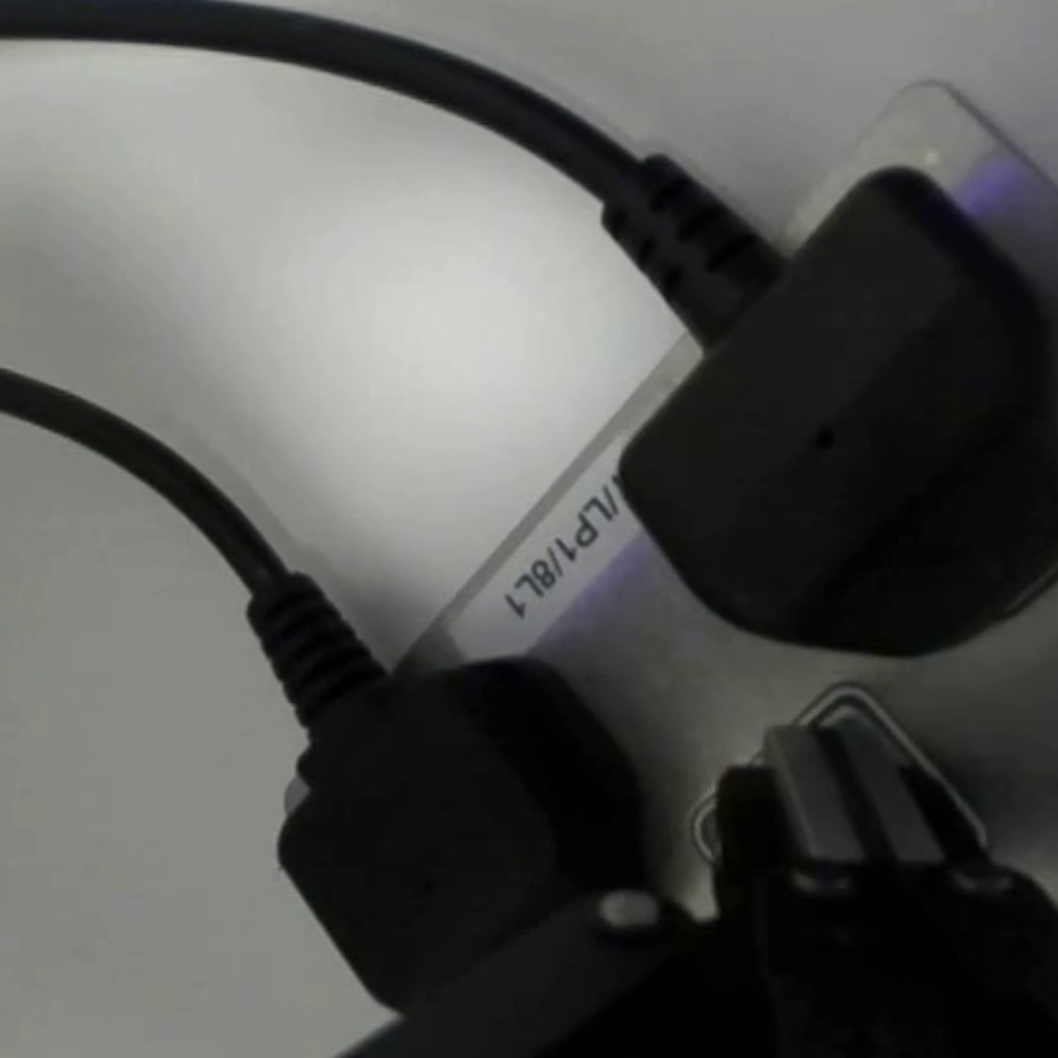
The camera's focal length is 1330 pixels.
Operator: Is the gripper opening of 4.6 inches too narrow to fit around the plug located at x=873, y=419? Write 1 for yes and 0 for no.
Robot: 0
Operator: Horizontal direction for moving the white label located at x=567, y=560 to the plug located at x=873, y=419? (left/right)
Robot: Right.
